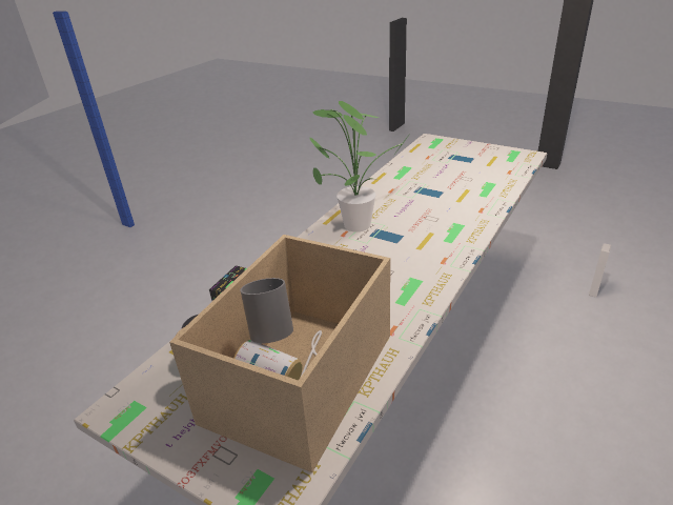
**Estimate depth: the mug at column 267, row 309.**
92 centimeters.

**Camera-to-spot at column 121, row 346 range?**
222 centimeters.

**Given the spot at column 210, row 394 and the spot at column 309, row 281, return the one closer to the camera.**
The spot at column 210, row 394.

